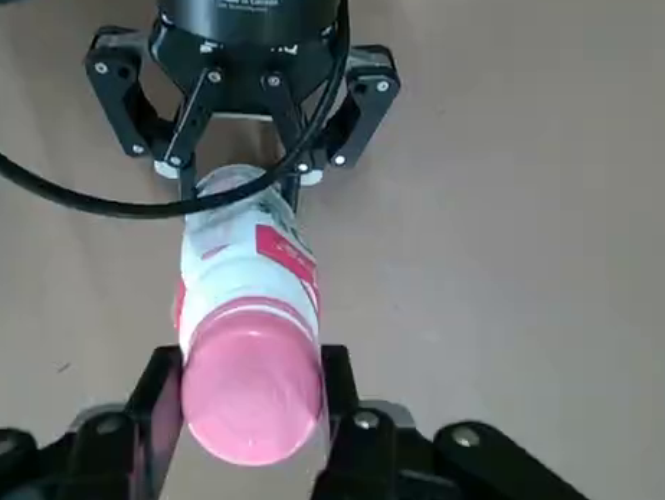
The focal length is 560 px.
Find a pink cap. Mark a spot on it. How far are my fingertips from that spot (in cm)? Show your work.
Where the fingertips would meet: pixel (254, 367), depth ≈ 15.6 cm
Pink cap: pixel (254, 395), depth ≈ 14.4 cm
Forward = object depth − fingertip depth = 14.4 − 15.6 = -1.2 cm
Right of the fingertips ≈ 0.1 cm
Down from the fingertips ≈ 0.3 cm
Distance = √(forward² + right² + down²) = √((-1.2)² + 0.1² + 0.3²) = 1.2 cm
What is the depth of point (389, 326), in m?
0.356
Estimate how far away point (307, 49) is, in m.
0.233
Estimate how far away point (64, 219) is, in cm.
34.0
